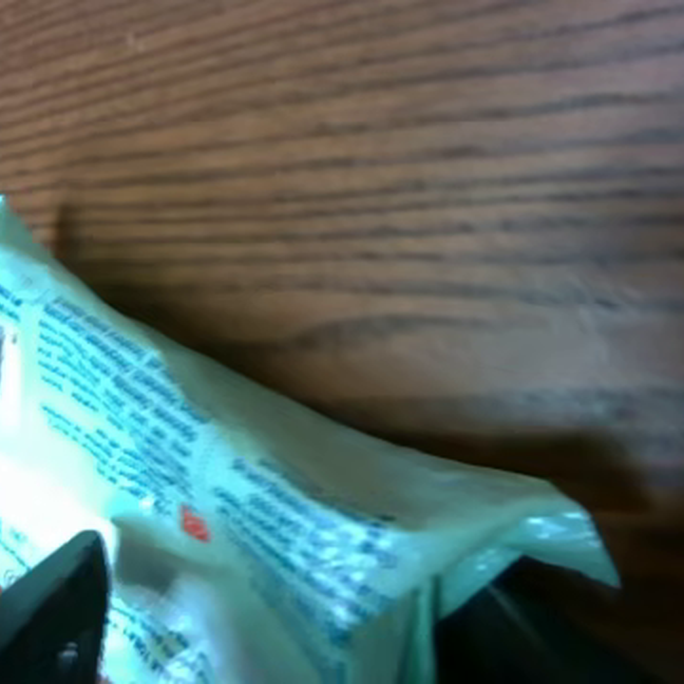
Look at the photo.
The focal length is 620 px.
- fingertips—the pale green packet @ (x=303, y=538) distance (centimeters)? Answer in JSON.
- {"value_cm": 2}
